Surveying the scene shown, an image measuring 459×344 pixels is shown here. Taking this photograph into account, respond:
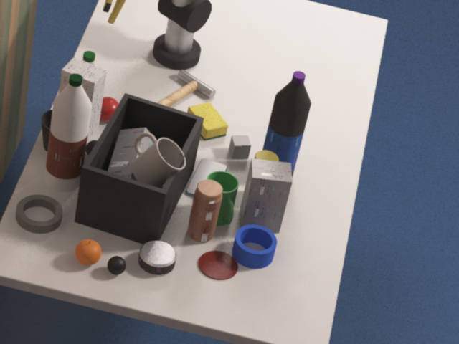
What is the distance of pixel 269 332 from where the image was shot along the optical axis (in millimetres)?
3509

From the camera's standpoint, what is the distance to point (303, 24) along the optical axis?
442.7 centimetres

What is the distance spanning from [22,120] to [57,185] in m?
1.268

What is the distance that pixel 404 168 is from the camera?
17.146ft

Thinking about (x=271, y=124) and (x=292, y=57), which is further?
(x=292, y=57)

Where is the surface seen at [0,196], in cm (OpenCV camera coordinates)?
(-69.5, 7.5, 480.5)

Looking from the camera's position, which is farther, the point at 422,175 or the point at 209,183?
the point at 422,175

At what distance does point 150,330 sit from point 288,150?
3.012 feet

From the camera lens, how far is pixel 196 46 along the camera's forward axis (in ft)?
13.791

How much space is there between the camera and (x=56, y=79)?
527.5 cm

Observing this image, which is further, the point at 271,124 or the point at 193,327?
the point at 271,124

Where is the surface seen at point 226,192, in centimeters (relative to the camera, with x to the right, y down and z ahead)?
(-0.7, 4.7, 367.5)

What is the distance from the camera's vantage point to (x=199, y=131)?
376.7 cm

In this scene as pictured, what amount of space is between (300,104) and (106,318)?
1.085 m

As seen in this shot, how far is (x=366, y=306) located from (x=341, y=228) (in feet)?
3.112

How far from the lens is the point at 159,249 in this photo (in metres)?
3.601

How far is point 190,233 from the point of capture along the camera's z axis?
3.682 metres
